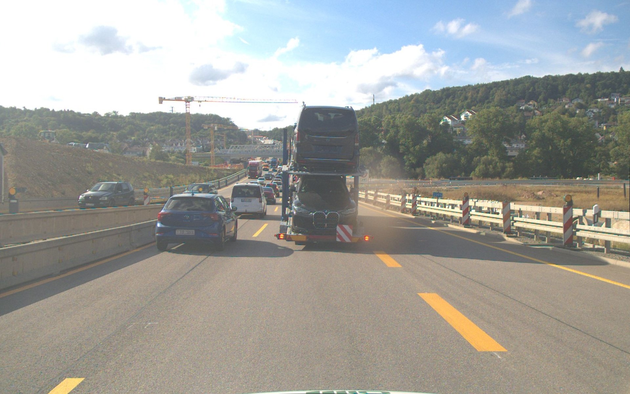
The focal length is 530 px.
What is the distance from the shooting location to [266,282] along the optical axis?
29.8 ft

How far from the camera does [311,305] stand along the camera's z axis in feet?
24.1

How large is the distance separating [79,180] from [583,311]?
154 ft

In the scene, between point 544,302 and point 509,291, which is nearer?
point 544,302

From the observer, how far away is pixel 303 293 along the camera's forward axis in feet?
26.9

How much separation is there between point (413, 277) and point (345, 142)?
5544 millimetres

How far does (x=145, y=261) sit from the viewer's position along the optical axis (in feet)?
38.0

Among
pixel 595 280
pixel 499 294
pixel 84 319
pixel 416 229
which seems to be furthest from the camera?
pixel 416 229

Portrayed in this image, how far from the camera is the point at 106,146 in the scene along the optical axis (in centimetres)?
7820

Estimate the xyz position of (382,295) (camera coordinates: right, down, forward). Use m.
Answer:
(0.95, 1.47, 8.05)

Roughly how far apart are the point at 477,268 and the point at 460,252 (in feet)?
9.30

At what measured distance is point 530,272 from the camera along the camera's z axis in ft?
35.0

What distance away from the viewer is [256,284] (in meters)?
8.97

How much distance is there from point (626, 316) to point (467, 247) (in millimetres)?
8405

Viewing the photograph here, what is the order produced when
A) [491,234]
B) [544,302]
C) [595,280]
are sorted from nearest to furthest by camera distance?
1. [544,302]
2. [595,280]
3. [491,234]

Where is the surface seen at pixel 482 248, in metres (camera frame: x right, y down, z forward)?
(4.68, 1.49, 15.23)

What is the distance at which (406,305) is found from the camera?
7.43m

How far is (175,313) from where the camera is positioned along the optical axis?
682 centimetres

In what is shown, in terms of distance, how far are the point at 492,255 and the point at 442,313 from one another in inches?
286

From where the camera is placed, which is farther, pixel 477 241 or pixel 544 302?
pixel 477 241

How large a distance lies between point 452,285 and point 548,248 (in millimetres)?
7827

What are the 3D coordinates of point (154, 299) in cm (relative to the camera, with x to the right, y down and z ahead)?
(-240, 145, 764)
